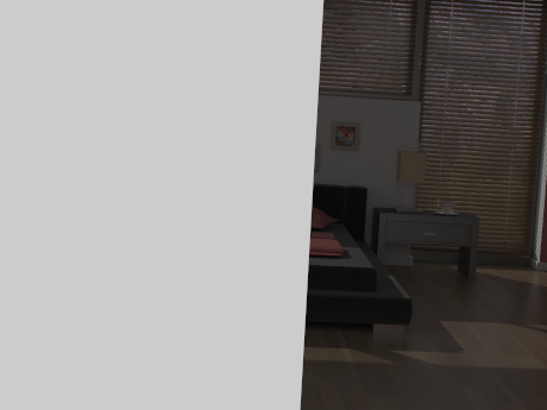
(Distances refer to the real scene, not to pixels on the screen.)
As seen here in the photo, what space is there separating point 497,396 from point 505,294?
2.58 meters

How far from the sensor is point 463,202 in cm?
795

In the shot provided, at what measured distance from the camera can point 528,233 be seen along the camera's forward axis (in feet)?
26.2

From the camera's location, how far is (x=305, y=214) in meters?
1.31

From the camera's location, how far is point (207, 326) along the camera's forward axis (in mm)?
1324

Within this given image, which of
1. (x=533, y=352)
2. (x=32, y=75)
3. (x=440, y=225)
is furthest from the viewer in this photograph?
(x=440, y=225)

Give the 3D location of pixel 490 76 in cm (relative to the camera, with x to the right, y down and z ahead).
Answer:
(163, -96, 784)

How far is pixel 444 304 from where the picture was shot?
20.2 feet

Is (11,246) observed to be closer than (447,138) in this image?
Yes

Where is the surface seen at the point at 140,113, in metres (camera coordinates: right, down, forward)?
(-0.16, -0.11, 1.30)

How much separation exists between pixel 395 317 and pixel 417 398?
1.18 m

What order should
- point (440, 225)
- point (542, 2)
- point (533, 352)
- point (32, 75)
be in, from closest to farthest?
point (32, 75) < point (533, 352) < point (440, 225) < point (542, 2)

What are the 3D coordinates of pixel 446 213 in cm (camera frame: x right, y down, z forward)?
(121, 6, 733)

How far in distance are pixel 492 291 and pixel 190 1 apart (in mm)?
5694

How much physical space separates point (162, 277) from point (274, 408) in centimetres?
22

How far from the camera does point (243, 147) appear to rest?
130 cm

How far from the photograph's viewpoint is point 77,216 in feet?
4.29

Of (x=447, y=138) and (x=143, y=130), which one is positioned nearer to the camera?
(x=143, y=130)

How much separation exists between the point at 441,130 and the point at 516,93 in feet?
2.15

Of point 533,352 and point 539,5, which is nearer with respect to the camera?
point 533,352

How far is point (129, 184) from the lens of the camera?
4.28 feet

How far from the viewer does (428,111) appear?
793 centimetres

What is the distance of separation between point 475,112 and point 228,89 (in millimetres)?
6782
